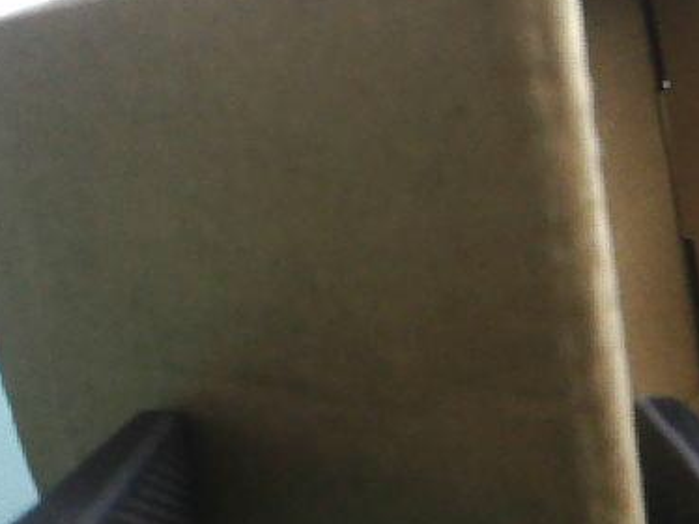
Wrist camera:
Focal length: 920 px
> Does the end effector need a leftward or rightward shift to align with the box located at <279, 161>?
left
